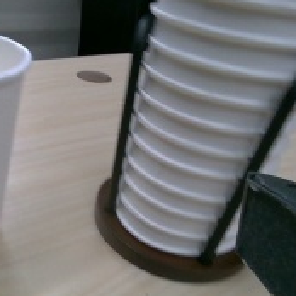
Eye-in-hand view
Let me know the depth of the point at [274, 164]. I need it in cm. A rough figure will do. Maybe 22cm.
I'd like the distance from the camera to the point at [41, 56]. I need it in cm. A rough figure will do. I'd say 182cm.
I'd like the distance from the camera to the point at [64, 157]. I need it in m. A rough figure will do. Roughly 0.31m from the viewpoint.
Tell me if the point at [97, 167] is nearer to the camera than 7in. no
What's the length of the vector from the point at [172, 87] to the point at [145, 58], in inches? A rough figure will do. Close to 1in.
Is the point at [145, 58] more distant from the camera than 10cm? yes
